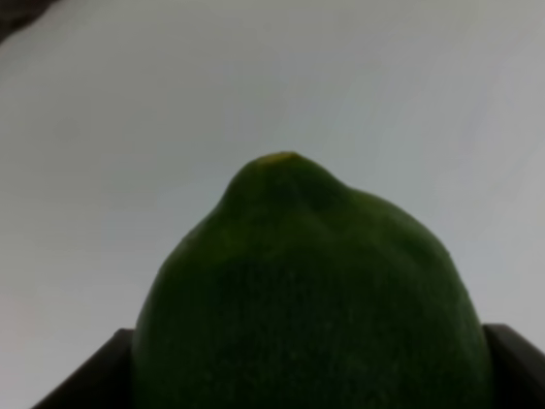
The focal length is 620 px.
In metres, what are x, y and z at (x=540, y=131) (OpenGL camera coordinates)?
(0.103, 0.028, -0.240)

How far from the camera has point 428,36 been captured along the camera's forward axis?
0.234 m

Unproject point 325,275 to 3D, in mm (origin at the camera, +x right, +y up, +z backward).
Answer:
(8, -10, -89)

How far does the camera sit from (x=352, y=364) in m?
0.084

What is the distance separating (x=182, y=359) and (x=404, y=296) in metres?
0.033

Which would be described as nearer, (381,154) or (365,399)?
(365,399)

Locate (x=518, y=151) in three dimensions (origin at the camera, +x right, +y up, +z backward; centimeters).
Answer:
(9.6, 2.1, -24.2)

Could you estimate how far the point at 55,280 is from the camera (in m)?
0.261

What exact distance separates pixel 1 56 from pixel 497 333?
20.9 centimetres

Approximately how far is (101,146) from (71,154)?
12 mm

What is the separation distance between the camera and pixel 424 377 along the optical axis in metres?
0.087

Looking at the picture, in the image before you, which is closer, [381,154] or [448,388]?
[448,388]

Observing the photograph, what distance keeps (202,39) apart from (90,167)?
67 millimetres

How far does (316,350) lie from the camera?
0.084m

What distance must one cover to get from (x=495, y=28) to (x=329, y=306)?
0.183 m

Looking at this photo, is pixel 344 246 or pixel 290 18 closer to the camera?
pixel 344 246

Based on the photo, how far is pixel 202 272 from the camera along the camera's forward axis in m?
0.094

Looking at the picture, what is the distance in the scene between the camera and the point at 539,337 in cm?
25.6

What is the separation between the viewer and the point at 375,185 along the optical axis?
24.7cm

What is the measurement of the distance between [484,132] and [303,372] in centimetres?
18.3

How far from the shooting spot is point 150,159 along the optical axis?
0.816ft
